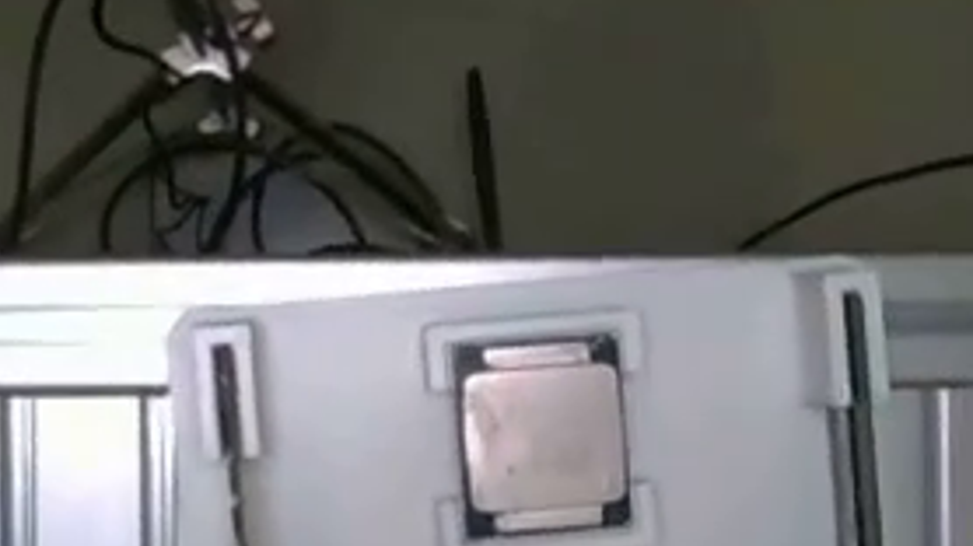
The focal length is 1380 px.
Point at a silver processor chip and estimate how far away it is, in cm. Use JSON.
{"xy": [544, 407], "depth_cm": 36.6}
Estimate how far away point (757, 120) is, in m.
1.258
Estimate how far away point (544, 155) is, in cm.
124.9
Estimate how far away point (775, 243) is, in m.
1.258
